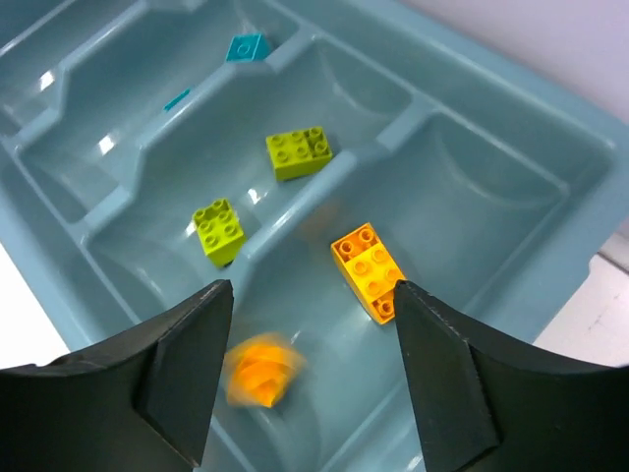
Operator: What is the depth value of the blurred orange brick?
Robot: It's about 23.9 cm away.
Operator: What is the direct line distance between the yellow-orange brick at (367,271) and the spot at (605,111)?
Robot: 16.4 cm or so.
